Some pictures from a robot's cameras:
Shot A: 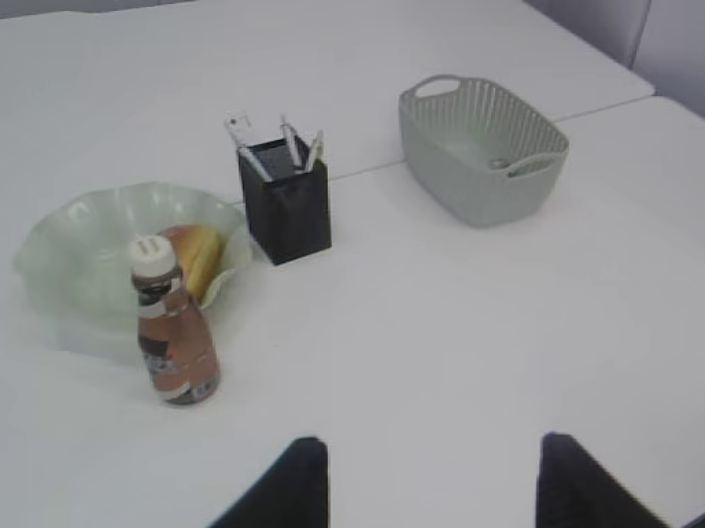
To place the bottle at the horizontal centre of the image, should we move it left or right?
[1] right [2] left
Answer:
1
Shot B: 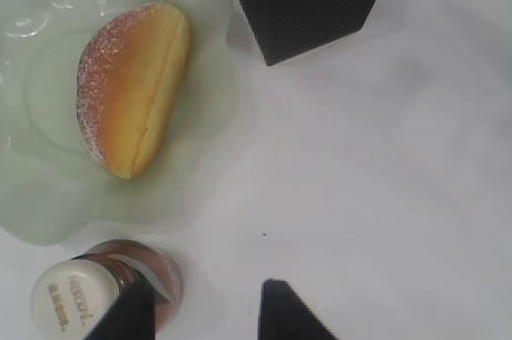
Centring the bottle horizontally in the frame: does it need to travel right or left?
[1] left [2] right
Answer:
2
